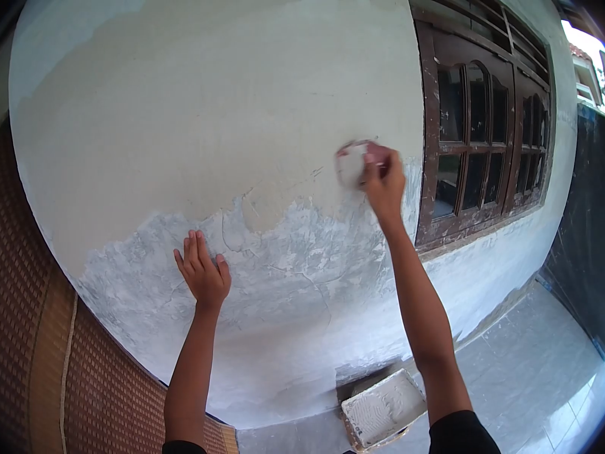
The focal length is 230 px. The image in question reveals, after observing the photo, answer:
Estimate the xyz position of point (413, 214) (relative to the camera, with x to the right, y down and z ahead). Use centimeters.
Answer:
(26.7, -3.0, 51.3)

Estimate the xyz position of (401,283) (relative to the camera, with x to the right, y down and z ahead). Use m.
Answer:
(0.164, 0.092, 0.351)

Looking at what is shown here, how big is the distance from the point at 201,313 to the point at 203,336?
5.0cm

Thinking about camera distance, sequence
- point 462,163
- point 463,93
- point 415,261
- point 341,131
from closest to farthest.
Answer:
point 415,261 → point 341,131 → point 463,93 → point 462,163

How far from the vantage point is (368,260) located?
0.541 m

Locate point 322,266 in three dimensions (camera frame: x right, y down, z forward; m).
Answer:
(0.046, 0.087, 0.513)

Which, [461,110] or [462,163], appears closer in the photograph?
[461,110]

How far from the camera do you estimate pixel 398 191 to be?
36.3 centimetres

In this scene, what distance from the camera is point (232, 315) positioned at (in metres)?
0.525

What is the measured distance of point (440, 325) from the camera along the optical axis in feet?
1.015

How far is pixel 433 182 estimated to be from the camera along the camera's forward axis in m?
0.526

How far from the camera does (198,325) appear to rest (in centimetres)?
39.9

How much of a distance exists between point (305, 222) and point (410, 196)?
25.2 centimetres

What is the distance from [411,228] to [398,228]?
21.9 centimetres

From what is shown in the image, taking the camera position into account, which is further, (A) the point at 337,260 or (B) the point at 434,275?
(B) the point at 434,275

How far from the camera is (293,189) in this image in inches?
16.18

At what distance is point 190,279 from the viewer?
42.1 centimetres

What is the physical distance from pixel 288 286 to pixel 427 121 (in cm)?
50.5

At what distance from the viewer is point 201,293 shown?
425 mm

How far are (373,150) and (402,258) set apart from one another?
18.9 cm

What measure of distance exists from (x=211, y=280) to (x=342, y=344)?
0.523 metres

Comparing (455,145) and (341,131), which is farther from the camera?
(455,145)

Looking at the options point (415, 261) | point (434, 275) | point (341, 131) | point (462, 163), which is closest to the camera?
point (415, 261)
